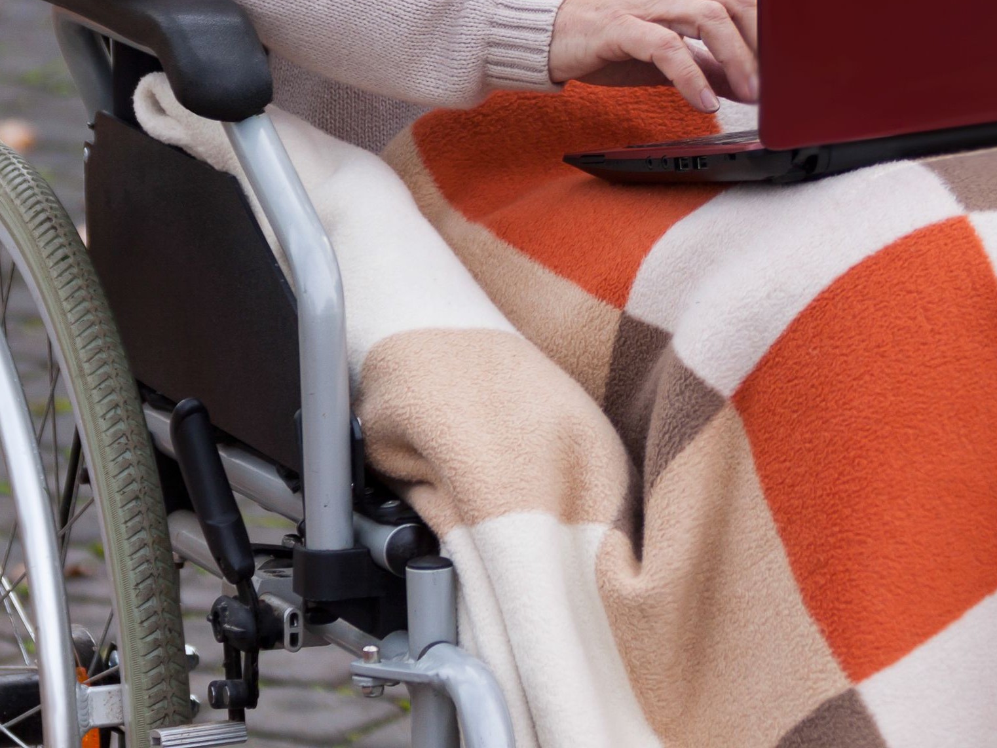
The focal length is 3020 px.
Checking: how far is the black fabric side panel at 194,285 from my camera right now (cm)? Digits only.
202.7

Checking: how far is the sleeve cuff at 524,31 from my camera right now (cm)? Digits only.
195.4

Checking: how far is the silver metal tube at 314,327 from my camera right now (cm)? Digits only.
181.6

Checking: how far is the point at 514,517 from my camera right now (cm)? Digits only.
175.9

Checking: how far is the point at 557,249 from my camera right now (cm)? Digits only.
195.0

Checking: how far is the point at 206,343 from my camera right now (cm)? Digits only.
202.1

